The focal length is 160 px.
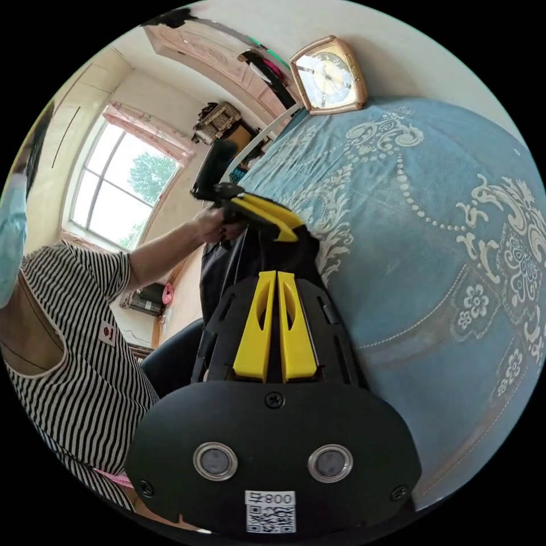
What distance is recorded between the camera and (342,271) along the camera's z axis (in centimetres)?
19.7

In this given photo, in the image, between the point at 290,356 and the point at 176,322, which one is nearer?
the point at 290,356

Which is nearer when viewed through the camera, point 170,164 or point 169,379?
point 169,379

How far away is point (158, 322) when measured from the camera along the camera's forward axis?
8.980 feet

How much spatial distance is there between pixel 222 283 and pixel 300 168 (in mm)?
358

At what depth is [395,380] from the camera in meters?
0.110

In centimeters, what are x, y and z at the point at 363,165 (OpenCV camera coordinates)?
(16.7, -21.1, 23.1)

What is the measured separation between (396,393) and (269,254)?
251mm

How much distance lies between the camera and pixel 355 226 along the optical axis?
20.6 cm

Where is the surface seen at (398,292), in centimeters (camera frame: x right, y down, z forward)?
(13.3, 1.6, 14.2)

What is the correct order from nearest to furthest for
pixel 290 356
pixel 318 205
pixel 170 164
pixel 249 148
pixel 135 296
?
pixel 290 356 → pixel 318 205 → pixel 249 148 → pixel 170 164 → pixel 135 296

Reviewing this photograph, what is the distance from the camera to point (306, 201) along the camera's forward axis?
29.8 centimetres

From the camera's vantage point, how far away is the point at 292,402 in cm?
4.3

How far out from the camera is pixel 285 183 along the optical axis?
0.384m

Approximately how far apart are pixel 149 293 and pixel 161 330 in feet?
2.462

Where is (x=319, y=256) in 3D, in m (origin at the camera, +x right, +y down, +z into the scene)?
(0.066, -0.031, 0.230)

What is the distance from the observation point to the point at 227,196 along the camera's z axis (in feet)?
0.717

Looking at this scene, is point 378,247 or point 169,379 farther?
point 169,379

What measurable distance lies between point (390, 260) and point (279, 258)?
15.4cm

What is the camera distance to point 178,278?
8.723 feet

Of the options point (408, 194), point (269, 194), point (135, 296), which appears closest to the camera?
point (408, 194)

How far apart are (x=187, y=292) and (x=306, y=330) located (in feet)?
7.719

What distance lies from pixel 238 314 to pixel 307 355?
4.1cm
